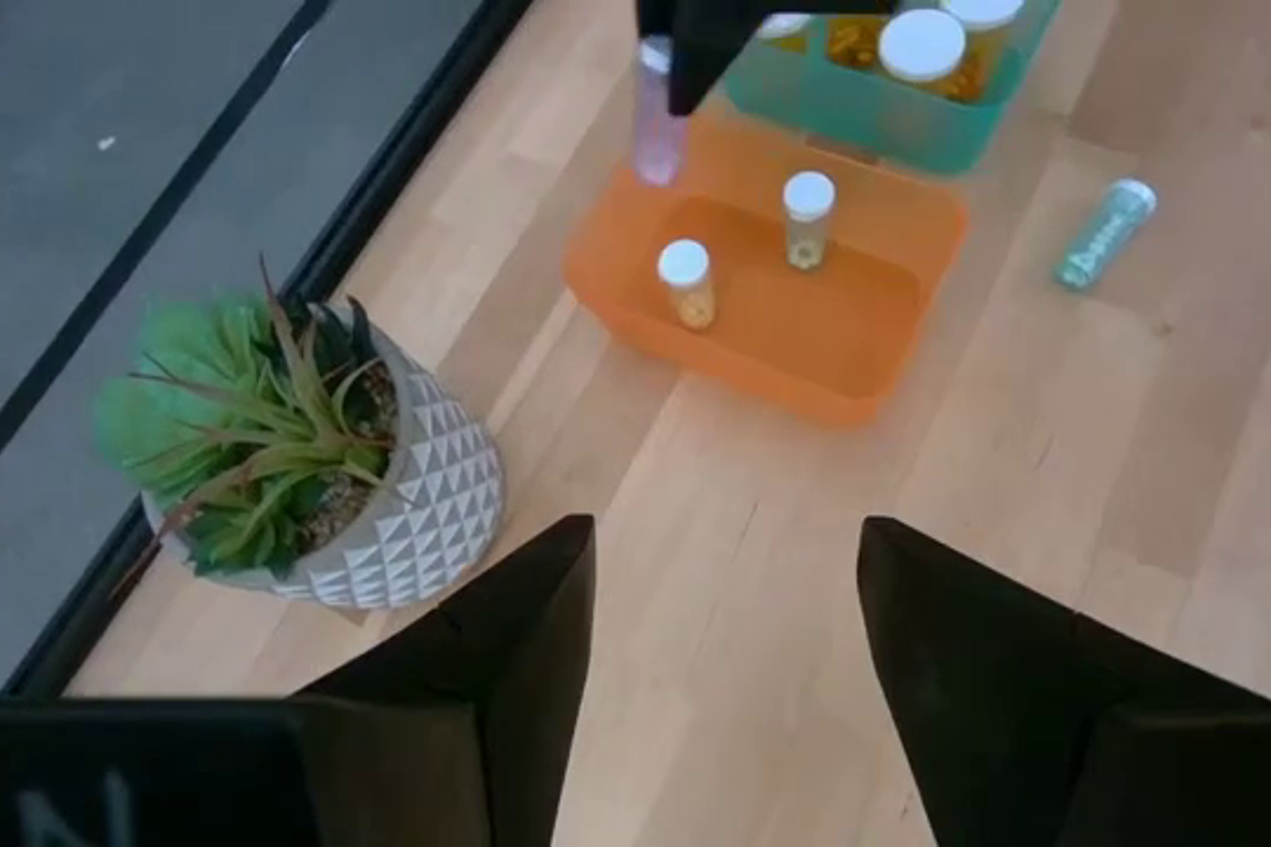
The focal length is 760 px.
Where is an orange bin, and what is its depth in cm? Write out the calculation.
Position in the image: (808, 339)
Opposite edges: (604, 191), (919, 322)
Size in pixels = sqrt((919 - 604)^2 + (322 - 191)^2) = 341 px
True size: about 19.5 cm
Distance from the camera = focal length * true size / size in pixels = 760 * 19.5 / 341 = 43.5 cm
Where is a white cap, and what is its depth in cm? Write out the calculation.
Position in the image: (928, 43)
Opposite edges: (879, 45), (963, 45)
Size in pixels = 963 - 879 = 84 px
True size: about 4.5 cm
Distance from the camera = focal length * true size / size in pixels = 760 * 4.5 / 84 = 40.7 cm
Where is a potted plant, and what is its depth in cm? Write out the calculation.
Position in the image: (311, 467)
Opposite edges: (193, 561), (398, 350)
Size in pixels = sqrt((398 - 193)^2 + (561 - 350)^2) = 294 px
True size: about 12.1 cm
Distance from the camera = focal length * true size / size in pixels = 760 * 12.1 / 294 = 31.3 cm
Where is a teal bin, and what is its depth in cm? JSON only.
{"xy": [834, 102], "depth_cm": 45.4}
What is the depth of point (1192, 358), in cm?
40.7
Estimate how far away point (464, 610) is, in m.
0.077
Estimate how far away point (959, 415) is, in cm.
41.7
